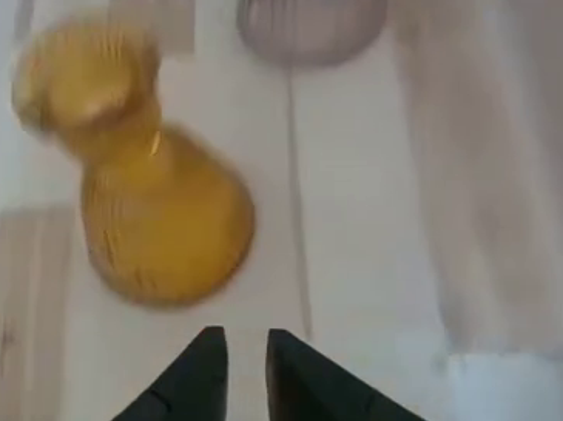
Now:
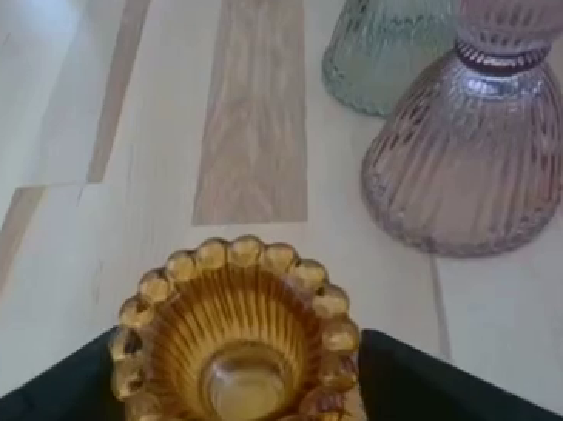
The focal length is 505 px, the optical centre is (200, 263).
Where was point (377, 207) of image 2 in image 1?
[247, 37]
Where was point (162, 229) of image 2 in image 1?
hidden
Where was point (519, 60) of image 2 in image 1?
out of view
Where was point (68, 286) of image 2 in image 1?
[5, 128]
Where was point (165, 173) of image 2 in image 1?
hidden
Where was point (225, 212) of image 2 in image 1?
hidden
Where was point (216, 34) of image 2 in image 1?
out of view
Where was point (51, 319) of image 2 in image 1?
out of view
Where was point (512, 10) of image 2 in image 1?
out of view
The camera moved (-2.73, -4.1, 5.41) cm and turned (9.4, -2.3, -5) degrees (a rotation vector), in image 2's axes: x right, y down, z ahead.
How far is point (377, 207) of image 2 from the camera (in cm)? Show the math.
In image 1: (247, 37)
Lens distortion: small
Corrected for the turn = (247, 37) rotated by (-9.4, 2.3, 5) degrees = (279, 135)
Disparity in x = 279 - 377 = -98 px
Pixels from centre = 279 - 200 = 79 px
Depth = (focal length * move right - pixels from centre * move ahead) / disparity = (505 * (-2.73) - 79 * 5.41) / (-98) = (-1378.65 - 427.39) / (-98) = -1806.04 / (-98) = 18.4 cm
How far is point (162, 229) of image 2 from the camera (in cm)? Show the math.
In image 1: hidden, so can't triangulate
Depth ~ 20.6 cm
